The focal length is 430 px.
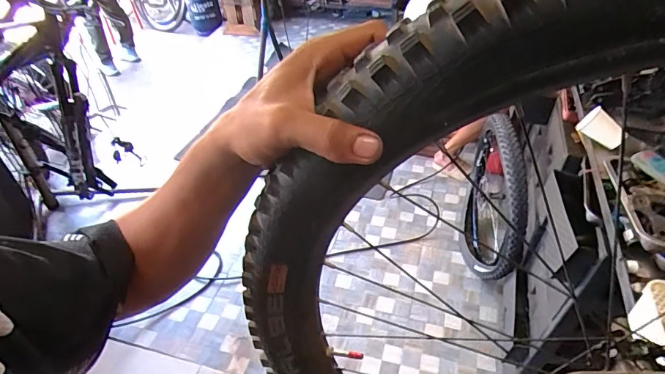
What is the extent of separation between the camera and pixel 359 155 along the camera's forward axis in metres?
0.252

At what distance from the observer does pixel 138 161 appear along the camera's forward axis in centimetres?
215.6

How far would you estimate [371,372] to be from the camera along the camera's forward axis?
5.030ft

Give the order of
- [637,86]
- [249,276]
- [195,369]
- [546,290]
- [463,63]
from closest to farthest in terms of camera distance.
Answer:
[463,63] → [249,276] → [637,86] → [546,290] → [195,369]

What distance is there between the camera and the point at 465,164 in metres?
2.179

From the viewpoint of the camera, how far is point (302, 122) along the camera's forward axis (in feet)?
0.831

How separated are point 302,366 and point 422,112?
32.3cm

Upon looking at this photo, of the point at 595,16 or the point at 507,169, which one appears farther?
the point at 507,169

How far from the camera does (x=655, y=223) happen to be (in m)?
0.733

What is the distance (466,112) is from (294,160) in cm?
11.3

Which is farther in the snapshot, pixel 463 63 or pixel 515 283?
pixel 515 283

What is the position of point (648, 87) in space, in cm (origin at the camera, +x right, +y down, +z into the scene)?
(82.9, -26.0, 112.0)

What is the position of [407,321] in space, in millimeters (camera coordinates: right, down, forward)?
(291, 521, 1655)

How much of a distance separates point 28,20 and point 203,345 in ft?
4.110

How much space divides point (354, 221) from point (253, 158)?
176.7 centimetres

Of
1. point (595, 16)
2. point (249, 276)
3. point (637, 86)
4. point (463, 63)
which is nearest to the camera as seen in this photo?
point (595, 16)

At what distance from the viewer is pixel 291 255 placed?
35.3 cm

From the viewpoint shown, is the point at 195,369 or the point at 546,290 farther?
the point at 195,369

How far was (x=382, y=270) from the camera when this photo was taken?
5.902 feet

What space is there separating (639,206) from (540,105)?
79.7 cm

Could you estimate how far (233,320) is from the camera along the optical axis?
1658 millimetres

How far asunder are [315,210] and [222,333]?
1.470m

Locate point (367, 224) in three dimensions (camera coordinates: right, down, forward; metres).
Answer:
(0.167, 0.181, 2.052)
